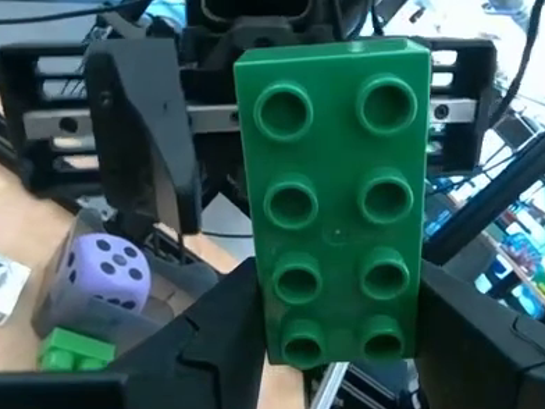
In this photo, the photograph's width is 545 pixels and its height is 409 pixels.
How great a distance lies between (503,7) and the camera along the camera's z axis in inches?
147.45

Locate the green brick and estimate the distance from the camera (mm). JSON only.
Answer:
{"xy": [335, 199], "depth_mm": 82}

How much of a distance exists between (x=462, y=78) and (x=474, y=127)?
21 mm

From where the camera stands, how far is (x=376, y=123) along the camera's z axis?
0.248 feet

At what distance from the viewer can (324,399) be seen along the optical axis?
65.8 centimetres

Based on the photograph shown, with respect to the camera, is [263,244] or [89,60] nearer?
[263,244]

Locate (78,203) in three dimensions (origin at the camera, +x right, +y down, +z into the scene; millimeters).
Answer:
(-262, -1, 618)

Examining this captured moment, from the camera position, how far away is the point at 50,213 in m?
0.597

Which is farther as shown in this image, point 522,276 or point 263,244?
point 522,276

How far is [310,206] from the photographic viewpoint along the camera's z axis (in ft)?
0.268

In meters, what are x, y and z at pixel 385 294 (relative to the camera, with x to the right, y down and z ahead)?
(0.022, 0.017, 0.087)

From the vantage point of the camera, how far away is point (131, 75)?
0.139 meters

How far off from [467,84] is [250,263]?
13.6cm

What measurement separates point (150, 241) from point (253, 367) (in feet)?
1.927

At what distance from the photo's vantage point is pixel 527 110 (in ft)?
12.694

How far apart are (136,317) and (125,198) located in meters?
0.349

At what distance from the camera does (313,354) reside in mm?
95

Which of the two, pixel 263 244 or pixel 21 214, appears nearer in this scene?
pixel 263 244
